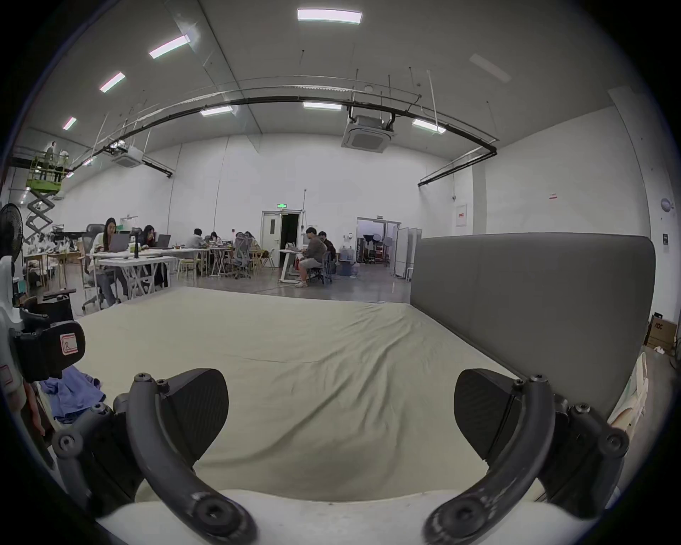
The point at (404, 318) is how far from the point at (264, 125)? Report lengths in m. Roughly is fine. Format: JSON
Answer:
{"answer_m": 8.0}
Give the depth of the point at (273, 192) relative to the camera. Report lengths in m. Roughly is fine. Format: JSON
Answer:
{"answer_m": 6.7}
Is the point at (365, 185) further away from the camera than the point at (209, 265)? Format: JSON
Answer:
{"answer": true}
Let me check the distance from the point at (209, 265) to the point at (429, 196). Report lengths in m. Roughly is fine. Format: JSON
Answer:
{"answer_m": 8.3}
